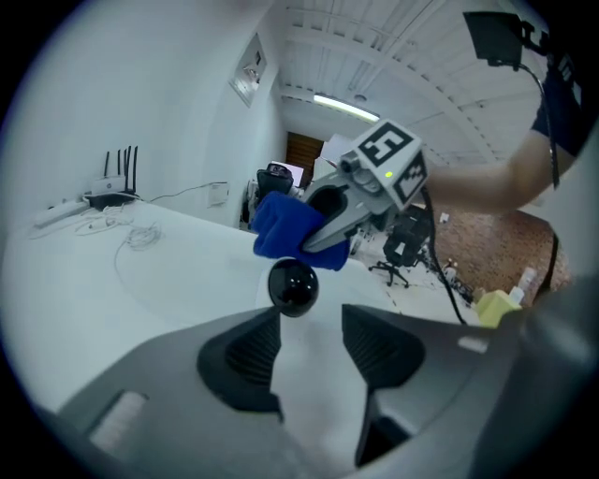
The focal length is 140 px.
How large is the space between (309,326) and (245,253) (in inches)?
9.09

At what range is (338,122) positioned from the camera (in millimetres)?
2773

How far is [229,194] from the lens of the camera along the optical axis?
136.8cm

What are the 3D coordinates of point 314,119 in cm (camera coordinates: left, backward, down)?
(-21.1, -286.2, -288.8)

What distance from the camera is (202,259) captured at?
0.852ft

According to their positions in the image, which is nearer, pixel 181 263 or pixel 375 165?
pixel 375 165

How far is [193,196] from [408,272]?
129.91 inches

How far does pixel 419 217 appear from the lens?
56.46 inches

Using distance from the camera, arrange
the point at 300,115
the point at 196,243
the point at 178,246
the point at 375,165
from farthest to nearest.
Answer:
the point at 300,115, the point at 196,243, the point at 178,246, the point at 375,165

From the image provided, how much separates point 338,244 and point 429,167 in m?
0.16

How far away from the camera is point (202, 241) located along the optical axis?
1.033ft

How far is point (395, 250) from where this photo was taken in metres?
1.71

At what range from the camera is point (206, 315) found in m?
0.16

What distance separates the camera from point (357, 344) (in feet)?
0.24

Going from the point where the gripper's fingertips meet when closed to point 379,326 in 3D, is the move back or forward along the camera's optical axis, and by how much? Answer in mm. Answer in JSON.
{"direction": "back", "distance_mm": 51}

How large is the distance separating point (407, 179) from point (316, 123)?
158.92 inches

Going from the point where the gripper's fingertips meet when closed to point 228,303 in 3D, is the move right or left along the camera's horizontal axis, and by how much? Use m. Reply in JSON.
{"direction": "left", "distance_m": 0.128}

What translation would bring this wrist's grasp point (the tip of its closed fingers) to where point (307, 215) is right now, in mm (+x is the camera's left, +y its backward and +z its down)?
(5, -49, -78)

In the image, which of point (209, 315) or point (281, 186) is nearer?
point (209, 315)

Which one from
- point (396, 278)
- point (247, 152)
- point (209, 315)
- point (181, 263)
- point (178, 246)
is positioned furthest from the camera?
point (396, 278)

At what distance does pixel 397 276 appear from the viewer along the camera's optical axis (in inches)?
81.98

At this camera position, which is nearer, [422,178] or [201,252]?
[422,178]

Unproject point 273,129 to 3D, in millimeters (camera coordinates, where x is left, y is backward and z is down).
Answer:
(689, -2612, -2355)

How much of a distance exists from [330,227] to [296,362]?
175 millimetres

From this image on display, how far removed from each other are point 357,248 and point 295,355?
244.6cm

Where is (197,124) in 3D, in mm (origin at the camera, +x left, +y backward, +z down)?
(695, -628, -723)

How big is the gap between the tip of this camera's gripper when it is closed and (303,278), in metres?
0.03
